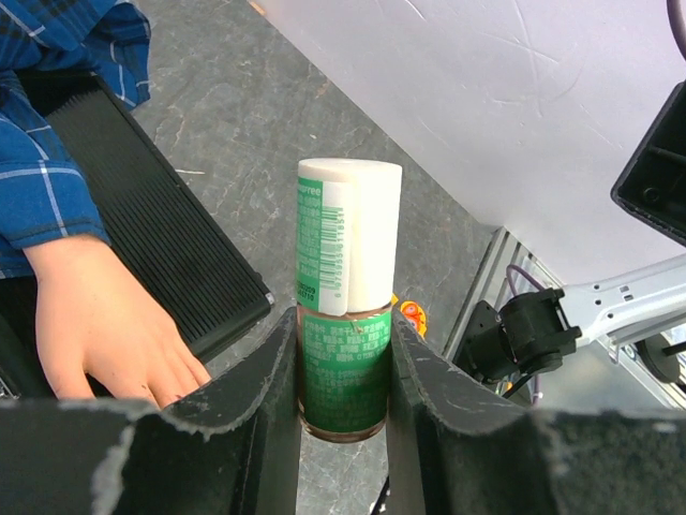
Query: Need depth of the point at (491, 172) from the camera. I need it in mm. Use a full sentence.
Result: The camera is separated from the point at (491, 172) by 787 mm.
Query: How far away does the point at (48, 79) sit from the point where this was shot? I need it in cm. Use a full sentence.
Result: Measured from the camera, the point at (48, 79) is 41.3 cm away.
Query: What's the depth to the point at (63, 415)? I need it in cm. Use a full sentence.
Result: The distance between the lens and the point at (63, 415) is 3.4 cm.
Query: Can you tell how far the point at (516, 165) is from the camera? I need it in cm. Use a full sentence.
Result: The estimated depth of the point at (516, 165) from the camera is 76.1 cm.
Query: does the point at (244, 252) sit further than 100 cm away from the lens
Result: no
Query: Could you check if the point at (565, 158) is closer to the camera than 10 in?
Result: no
